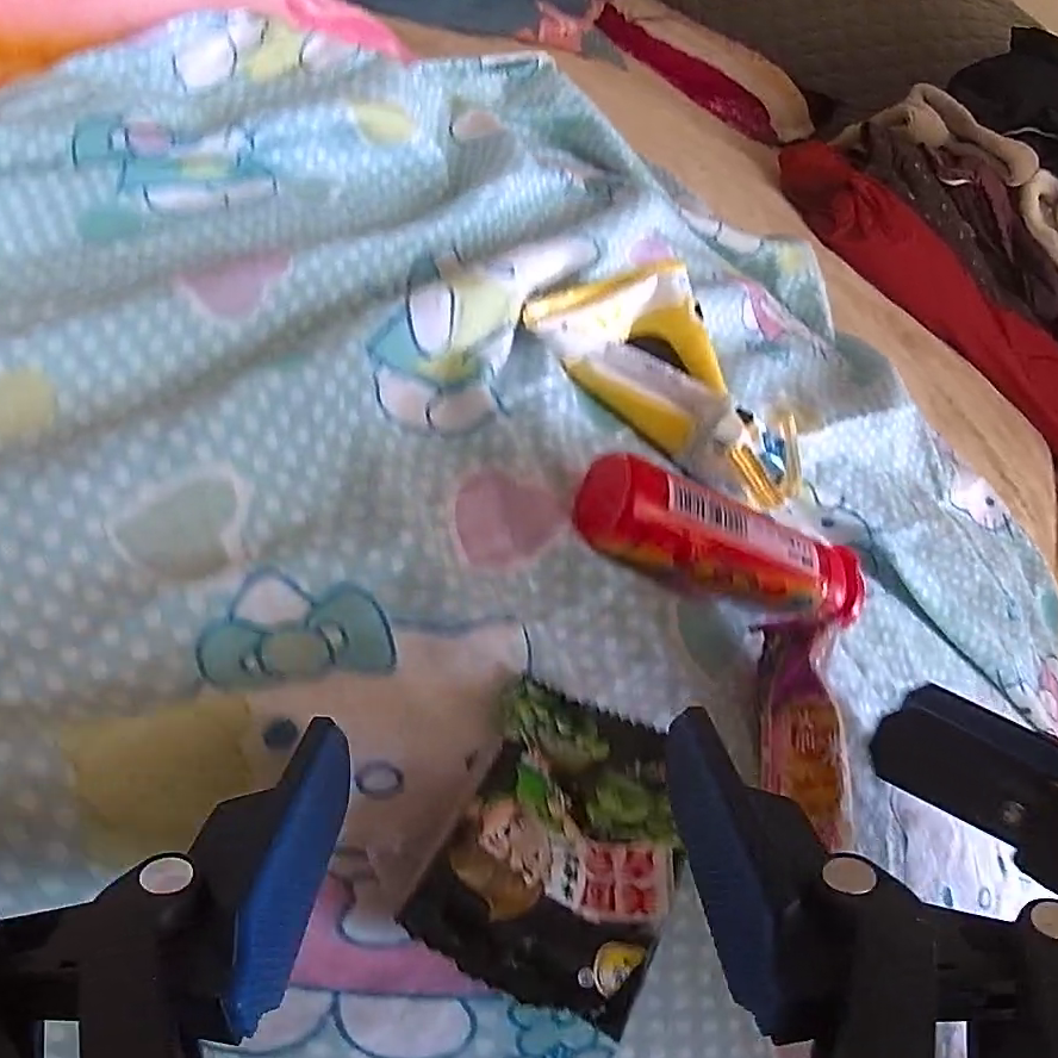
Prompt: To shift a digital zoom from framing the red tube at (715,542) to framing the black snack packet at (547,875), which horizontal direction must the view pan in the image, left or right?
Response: left

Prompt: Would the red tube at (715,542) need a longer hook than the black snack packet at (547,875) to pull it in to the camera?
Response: yes

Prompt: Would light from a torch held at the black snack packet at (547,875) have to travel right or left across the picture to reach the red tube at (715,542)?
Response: right

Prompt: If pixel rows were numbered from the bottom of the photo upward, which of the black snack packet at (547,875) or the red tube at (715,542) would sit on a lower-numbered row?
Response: the black snack packet

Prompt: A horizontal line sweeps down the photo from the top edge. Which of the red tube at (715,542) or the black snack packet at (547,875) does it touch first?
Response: the red tube

